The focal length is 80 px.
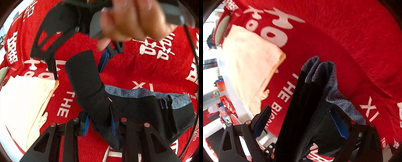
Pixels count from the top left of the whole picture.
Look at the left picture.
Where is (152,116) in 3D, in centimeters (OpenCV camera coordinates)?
(15.8, 9.8, 18.1)

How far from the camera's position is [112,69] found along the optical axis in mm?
314

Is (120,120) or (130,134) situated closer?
(130,134)

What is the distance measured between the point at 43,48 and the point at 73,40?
185mm

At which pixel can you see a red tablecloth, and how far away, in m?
(137, 69), 0.286 m

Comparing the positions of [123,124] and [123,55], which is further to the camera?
[123,55]

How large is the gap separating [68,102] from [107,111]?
176 mm

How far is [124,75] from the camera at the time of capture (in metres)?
0.32

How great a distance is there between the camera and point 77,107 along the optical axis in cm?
22.3

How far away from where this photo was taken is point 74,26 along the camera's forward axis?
6.1cm

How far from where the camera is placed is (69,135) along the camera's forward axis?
0.05 metres

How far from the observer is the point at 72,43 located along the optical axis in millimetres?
258

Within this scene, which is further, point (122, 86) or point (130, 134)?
point (122, 86)

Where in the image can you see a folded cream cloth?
[22,99]

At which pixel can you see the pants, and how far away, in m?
(124,106), 0.216 m

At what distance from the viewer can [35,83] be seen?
267mm

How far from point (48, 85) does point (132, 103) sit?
318 millimetres

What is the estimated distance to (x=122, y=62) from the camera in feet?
0.92

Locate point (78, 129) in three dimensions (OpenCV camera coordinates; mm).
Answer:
(-23, 46, 69)
